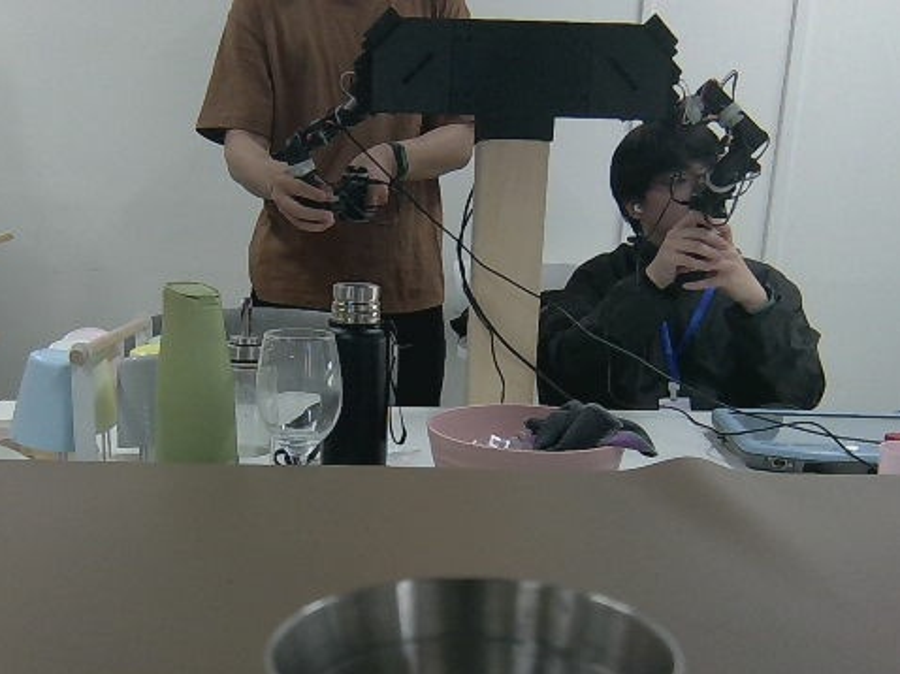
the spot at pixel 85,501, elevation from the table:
0.0 cm
